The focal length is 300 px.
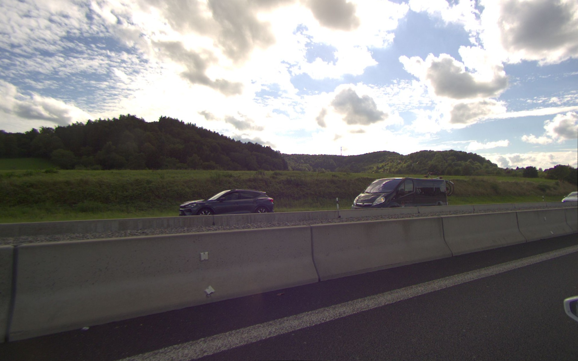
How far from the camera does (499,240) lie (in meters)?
7.49

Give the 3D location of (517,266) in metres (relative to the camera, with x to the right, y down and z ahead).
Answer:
(4.37, 1.55, 5.70)

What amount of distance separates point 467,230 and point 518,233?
2.33 metres

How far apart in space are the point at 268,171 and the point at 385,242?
29.5 meters

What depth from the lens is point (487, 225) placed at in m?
7.55

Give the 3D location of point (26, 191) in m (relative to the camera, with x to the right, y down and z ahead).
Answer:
(-16.18, 0.52, 18.15)

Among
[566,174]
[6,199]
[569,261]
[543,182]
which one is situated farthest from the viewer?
[566,174]

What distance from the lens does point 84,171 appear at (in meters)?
24.9

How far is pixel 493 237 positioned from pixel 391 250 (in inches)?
150

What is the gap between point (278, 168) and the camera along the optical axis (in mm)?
36643

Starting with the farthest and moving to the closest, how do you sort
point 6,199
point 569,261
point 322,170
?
point 322,170 → point 6,199 → point 569,261

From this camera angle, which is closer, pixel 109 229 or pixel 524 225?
pixel 109 229

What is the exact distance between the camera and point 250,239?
4150mm

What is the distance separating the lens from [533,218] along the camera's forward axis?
29.9ft

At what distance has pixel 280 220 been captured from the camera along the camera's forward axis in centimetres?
675

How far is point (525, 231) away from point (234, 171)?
1074 inches

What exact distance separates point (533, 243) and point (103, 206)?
21.7m

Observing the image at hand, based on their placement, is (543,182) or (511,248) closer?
(511,248)

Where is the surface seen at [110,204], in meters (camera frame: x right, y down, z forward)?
(-11.85, 1.38, 19.48)

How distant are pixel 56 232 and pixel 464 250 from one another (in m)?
7.97

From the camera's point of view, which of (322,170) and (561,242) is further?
(322,170)

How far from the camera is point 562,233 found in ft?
30.5

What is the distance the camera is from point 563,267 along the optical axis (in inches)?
212
